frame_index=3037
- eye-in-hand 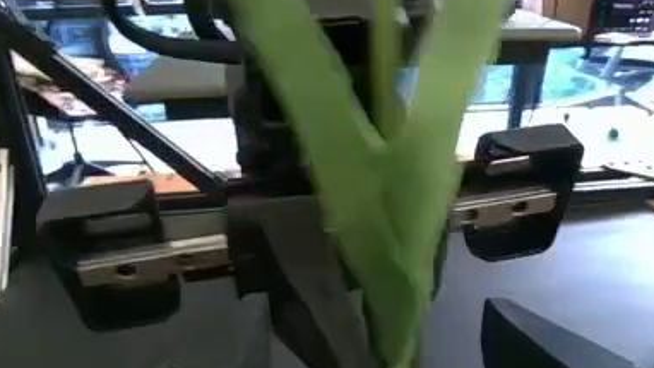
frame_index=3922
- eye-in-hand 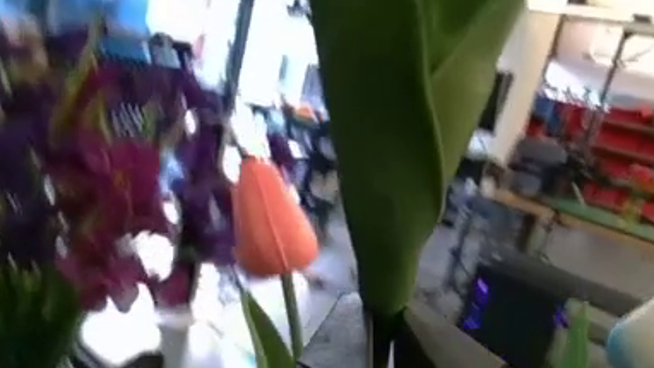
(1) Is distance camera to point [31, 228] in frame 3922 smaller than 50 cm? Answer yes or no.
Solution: yes
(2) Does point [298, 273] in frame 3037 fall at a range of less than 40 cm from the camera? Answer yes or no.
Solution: yes
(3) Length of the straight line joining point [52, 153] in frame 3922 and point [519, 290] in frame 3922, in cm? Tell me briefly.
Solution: Roughly 293 cm in a straight line.
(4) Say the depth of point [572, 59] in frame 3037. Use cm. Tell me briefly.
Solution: Estimated at 345 cm.
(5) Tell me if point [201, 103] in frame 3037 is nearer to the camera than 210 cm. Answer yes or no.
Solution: yes
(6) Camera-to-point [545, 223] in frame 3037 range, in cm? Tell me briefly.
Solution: The camera is 20 cm from point [545, 223] in frame 3037.
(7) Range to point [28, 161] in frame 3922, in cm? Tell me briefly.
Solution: Looks like 28 cm.
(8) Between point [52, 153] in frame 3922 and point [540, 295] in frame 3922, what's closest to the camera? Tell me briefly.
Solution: Point [52, 153] in frame 3922 is nearer.
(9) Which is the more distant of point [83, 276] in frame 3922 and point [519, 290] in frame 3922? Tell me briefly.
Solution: I think point [519, 290] in frame 3922.
